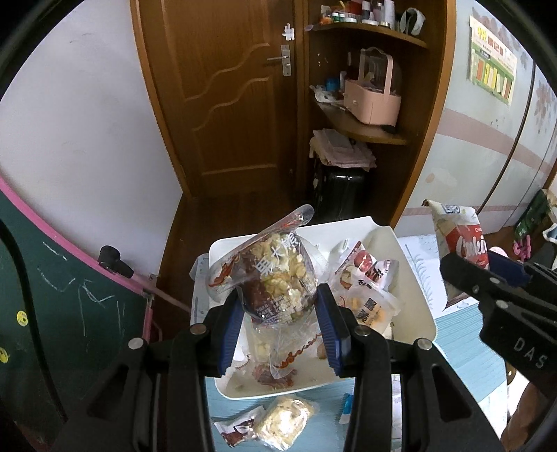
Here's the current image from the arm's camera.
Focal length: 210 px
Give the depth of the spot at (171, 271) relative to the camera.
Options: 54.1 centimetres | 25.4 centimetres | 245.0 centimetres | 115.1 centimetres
115.1 centimetres

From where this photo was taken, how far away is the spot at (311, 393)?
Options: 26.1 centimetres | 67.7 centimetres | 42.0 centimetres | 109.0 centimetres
26.1 centimetres

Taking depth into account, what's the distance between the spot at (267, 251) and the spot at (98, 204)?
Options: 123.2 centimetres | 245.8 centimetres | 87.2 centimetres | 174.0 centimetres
87.2 centimetres

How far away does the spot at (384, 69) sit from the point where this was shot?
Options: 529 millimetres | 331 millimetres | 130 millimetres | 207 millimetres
529 millimetres

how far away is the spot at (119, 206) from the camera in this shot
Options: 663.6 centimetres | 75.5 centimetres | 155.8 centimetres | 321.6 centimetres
75.5 centimetres

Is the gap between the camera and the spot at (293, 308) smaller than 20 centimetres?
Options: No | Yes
Yes

